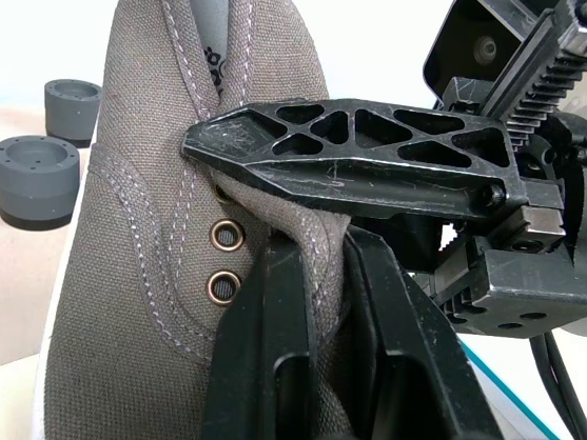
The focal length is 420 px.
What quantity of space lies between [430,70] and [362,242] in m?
0.100

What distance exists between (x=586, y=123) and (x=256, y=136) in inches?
3.30

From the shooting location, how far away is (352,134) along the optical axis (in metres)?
0.094

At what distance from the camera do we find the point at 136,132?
102 millimetres

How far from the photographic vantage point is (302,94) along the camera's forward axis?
0.116 meters

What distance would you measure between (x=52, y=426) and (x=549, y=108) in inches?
4.96

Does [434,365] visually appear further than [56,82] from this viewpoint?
No

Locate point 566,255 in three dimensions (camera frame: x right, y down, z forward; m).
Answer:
(0.062, 0.008, 0.094)

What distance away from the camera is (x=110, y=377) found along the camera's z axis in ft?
0.264

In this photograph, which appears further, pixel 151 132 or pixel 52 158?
pixel 52 158

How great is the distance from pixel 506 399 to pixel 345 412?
328 millimetres

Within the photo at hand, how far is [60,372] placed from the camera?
78 mm

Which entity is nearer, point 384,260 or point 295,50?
point 384,260

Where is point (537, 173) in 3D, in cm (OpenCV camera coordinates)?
(6.2, -1.2, 10.6)

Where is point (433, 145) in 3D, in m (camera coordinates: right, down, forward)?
(0.031, -0.017, 0.093)

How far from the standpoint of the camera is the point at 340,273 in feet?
0.265

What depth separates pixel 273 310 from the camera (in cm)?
6.6

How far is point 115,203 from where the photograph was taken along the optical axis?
93 mm

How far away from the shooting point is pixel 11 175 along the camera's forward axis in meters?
0.304

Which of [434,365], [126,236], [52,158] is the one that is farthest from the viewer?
[52,158]

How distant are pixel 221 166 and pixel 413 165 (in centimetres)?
4.2

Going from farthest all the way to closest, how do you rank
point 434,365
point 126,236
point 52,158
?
1. point 52,158
2. point 126,236
3. point 434,365

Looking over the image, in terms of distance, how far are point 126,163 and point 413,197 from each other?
0.067 metres
